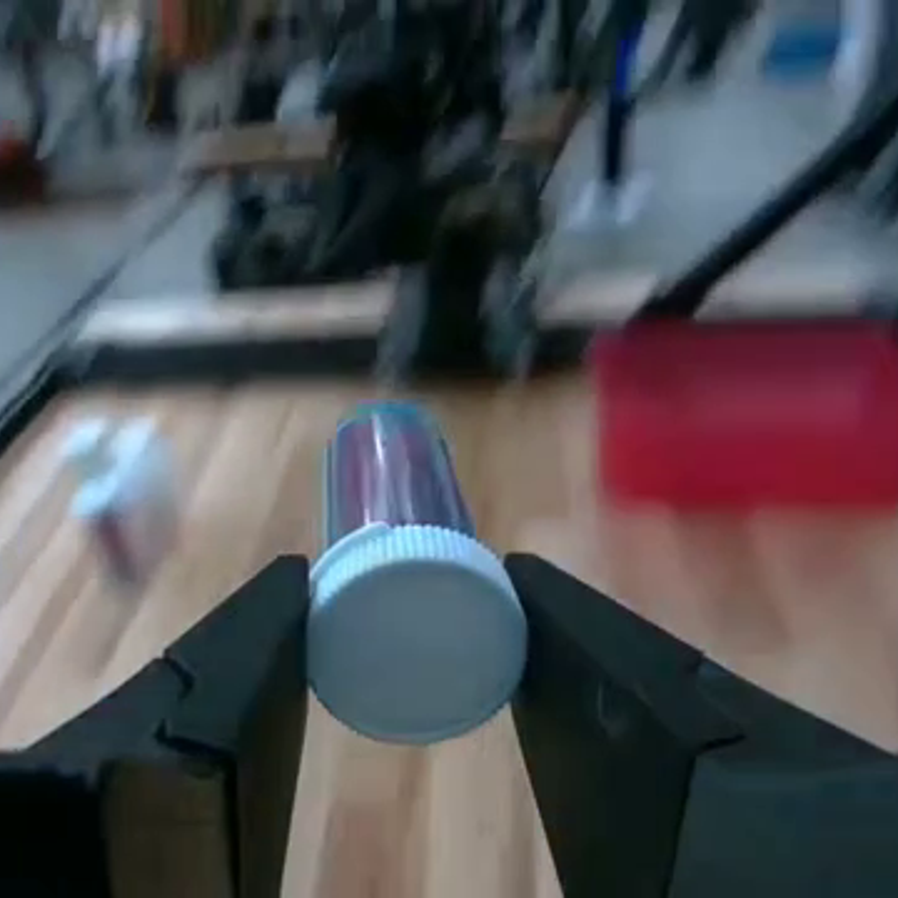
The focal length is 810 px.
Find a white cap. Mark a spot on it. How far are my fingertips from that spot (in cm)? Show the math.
Where the fingertips would meet: pixel (417, 596), depth ≈ 11.0 cm
White cap: pixel (417, 619), depth ≈ 9.1 cm
Forward = object depth − fingertip depth = 9.1 − 11.0 = -1.9 cm
Right of the fingertips ≈ -0.2 cm
Down from the fingertips ≈ -0.1 cm
Total distance = √(forward² + right² + down²) = √((-1.9)² + (-0.2)² + (-0.1)²) = 1.9 cm
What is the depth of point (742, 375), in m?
0.561
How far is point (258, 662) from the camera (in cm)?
7.4
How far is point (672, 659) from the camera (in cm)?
7.5
